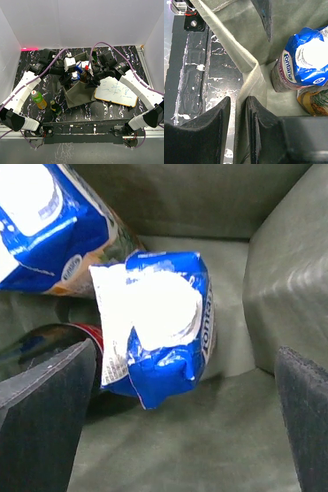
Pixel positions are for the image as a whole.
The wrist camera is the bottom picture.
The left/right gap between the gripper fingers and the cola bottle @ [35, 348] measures 0.088 m left.
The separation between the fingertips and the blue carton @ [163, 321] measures 0.020 m.
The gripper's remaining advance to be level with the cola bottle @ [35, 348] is 0.032 m.
